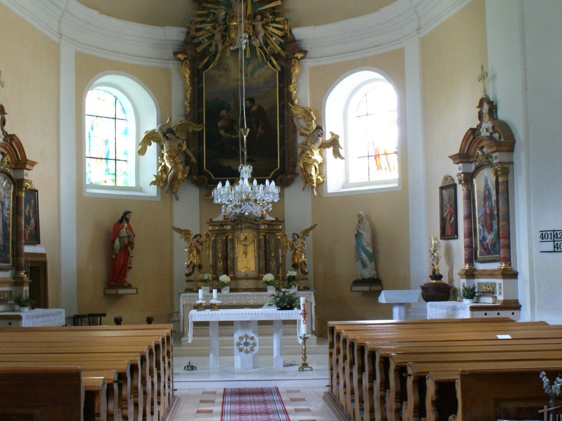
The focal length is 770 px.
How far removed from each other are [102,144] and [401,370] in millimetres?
11372

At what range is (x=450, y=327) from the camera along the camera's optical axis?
846 cm

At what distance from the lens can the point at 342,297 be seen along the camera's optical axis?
15738 mm

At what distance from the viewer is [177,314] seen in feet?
51.7

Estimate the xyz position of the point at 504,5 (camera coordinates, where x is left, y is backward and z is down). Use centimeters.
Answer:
(-333, -1144, -306)

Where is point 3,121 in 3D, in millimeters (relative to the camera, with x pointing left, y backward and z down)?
(4033, -10951, -1293)

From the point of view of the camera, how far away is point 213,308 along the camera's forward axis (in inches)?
463

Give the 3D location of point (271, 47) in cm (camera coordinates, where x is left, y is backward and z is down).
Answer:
(20, -1609, -345)

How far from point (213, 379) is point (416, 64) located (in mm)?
7705

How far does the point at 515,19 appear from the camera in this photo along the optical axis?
1122cm

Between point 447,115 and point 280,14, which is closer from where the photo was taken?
point 447,115

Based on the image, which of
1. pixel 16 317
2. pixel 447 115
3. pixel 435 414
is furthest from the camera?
pixel 447 115

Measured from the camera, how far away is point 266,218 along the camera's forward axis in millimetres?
15392

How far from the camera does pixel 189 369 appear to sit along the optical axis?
11204 mm

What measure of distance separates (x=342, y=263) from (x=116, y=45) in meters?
6.43

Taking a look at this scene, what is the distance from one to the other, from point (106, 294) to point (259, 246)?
3133 mm

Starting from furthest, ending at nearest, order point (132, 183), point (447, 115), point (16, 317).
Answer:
point (132, 183), point (447, 115), point (16, 317)

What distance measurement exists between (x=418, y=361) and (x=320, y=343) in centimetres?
925

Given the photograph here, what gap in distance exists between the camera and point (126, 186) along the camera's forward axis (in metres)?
16.0

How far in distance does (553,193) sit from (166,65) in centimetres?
880

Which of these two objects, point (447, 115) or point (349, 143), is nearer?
point (447, 115)

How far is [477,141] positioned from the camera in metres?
11.8
